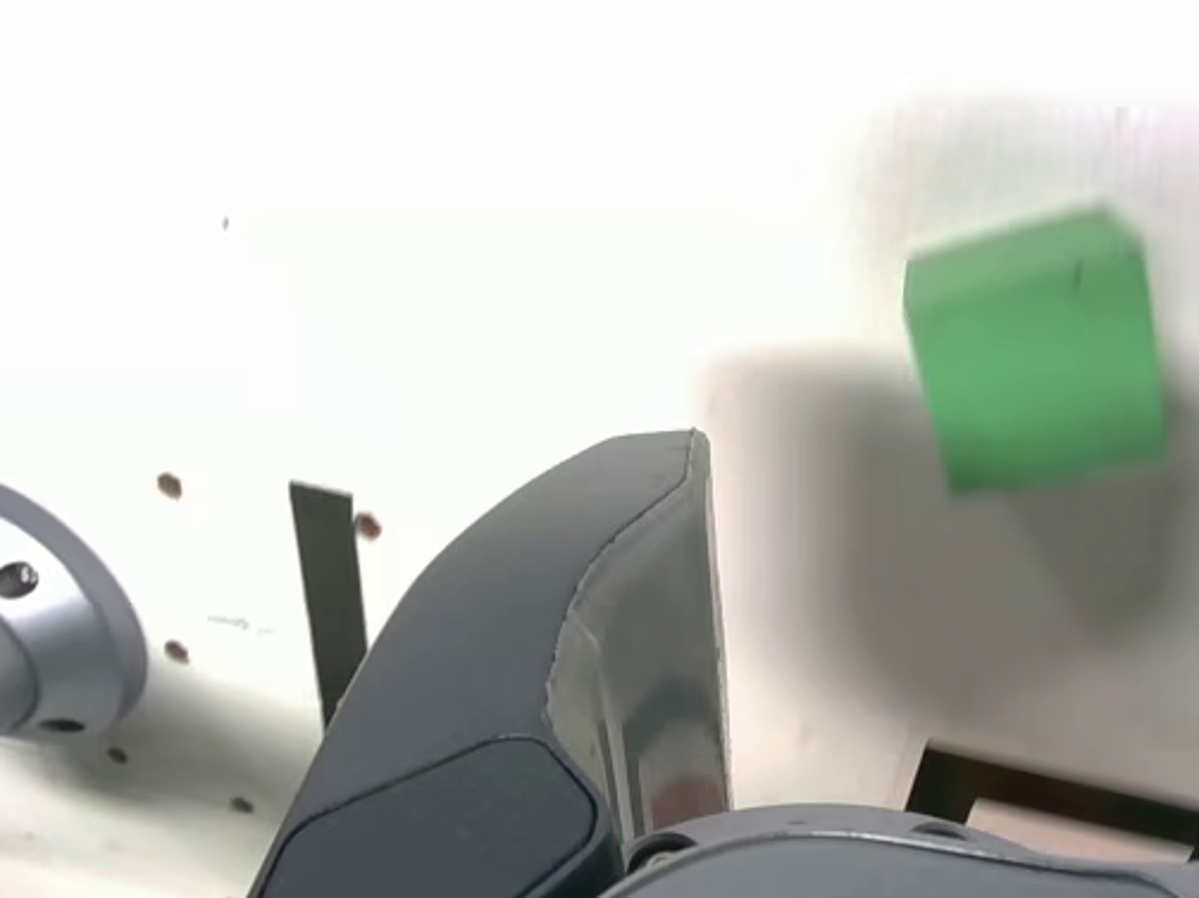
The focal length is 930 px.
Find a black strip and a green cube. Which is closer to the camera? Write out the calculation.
Black strip: pixel (322, 594), depth ≈ 28.3 cm
Green cube: pixel (1042, 346), depth ≈ 16.3 cm
Compare the depths: 16.3 < 28.3
Closer to the camera: green cube
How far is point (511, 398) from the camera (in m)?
0.236
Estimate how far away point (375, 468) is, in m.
0.256
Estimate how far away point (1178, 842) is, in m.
0.259
